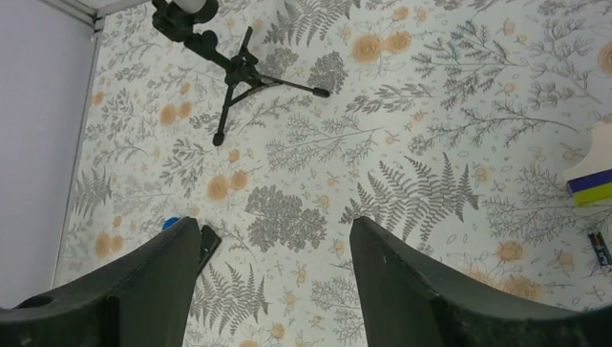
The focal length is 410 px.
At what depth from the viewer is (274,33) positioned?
615mm

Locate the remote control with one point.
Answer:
(208, 238)

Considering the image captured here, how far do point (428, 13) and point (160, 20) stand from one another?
0.31 m

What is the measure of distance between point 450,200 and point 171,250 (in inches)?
15.54

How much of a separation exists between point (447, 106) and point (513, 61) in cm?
7.8

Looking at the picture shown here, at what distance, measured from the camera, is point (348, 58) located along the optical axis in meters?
0.55

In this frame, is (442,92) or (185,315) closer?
(185,315)

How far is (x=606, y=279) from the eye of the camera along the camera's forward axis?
14.95 inches

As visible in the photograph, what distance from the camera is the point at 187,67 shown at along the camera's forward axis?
0.69 meters

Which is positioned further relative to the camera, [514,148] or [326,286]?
[326,286]

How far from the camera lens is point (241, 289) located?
56.1cm

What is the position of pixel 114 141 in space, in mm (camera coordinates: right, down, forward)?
(-364, -60, 757)

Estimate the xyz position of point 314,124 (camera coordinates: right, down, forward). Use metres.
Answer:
(0.011, -0.065, 0.552)

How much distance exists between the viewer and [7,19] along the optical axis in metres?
0.77

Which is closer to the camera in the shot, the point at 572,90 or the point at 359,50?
the point at 572,90

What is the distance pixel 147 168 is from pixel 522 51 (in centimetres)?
57.2

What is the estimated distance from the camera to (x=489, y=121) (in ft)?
1.48

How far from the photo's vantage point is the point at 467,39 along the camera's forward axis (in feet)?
1.56
